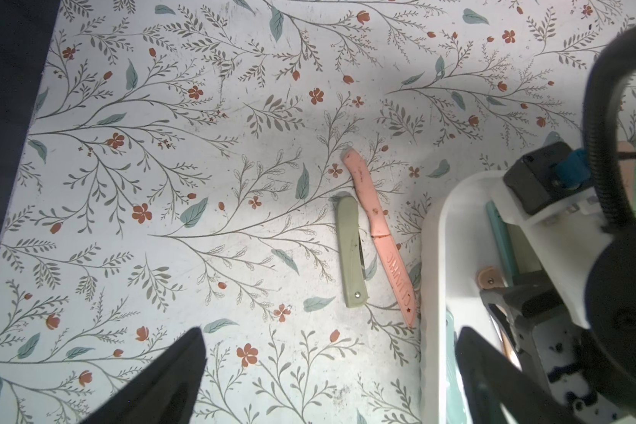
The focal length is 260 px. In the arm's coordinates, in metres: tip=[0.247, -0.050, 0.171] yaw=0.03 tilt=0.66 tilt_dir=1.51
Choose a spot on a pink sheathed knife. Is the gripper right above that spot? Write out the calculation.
Pink sheathed knife: pixel (381, 236)
Spot straight below the gripper: (318, 280)
Gap right in the image ≈ 0.063 m
Gap up in the image ≈ 0.039 m
Image right, in the arm's axes = (cos(yaw), sin(yaw)) = (cos(0.03), sin(0.03)) = (1.000, 0.030)
Image up, in the arm's axes = (-sin(yaw), cos(yaw)) = (-0.030, 1.000)
Move = gap right × image right + gap up × image up = 0.063 × (1.000, 0.030) + 0.039 × (-0.030, 1.000) = (0.062, 0.041) m
Goal = tip + move = (0.247, -0.050) + (0.062, 0.041) = (0.309, -0.009) m
Length of the move = √(0.062² + 0.041²) = 0.074 m
Lined up (within 0.02 m)? 0.074 ≥ 0.02, so no
